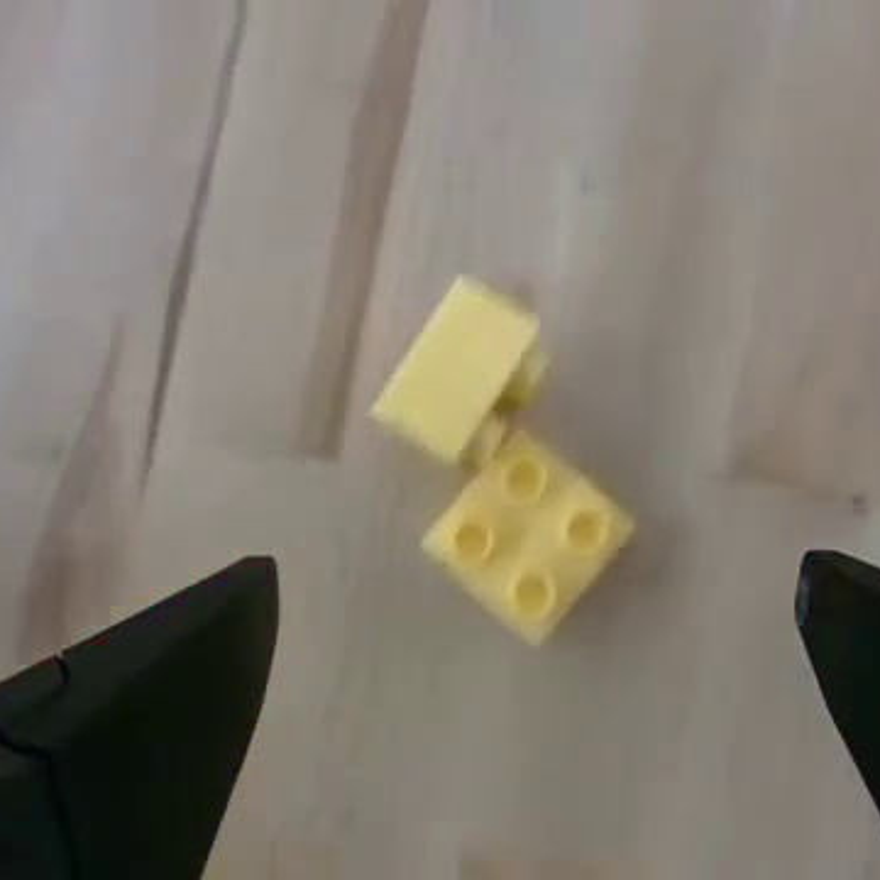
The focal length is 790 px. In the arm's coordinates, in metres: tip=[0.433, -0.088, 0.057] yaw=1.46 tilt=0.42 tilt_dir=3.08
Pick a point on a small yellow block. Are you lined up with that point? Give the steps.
Small yellow block: pixel (529, 534)
Where the gripper would land: (526, 560)
Error right in the image ≈ 0.000 m
Error up in the image ≈ 0.005 m
Image right, in the arm's axes = (cos(yaw), sin(yaw)) = (cos(1.46), sin(1.46)) = (0.111, 0.994)
Image up, in the arm's axes = (-sin(yaw), cos(yaw)) = (-0.994, 0.111)
Move = error right * image right + error up * image up = 0.000 * (0.111, 0.994) + 0.005 * (-0.994, 0.111) = (-0.005, 0.001) m
Goal = tip + move = (0.433, -0.088) + (-0.005, 0.001) = (0.428, -0.087) m
Distance to move = sqrt((-0.005)^2 + 0.001^2) = 0.005 m
Lined up (within 0.02 m)? 0.005 < 0.02, so yes
